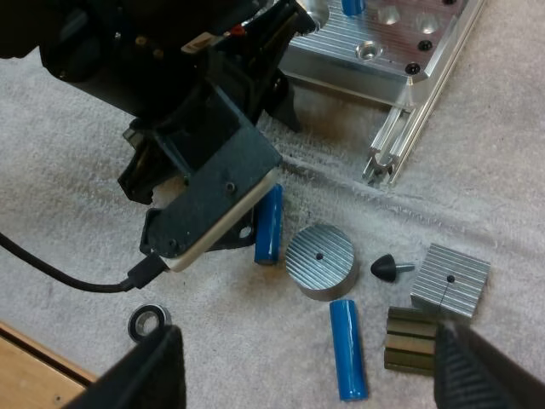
| the small black cone @ [382, 269] range from camera | 364 mm. |
| depth reading for the grooved aluminium block @ [450, 278] | 337 mm. |
| camera depth of the spot at pixel [202, 83] | 279 mm. |
| the spot at pixel [106, 140] or the ribbed round disc @ [319, 260] nearer camera | The ribbed round disc @ [319, 260]. |
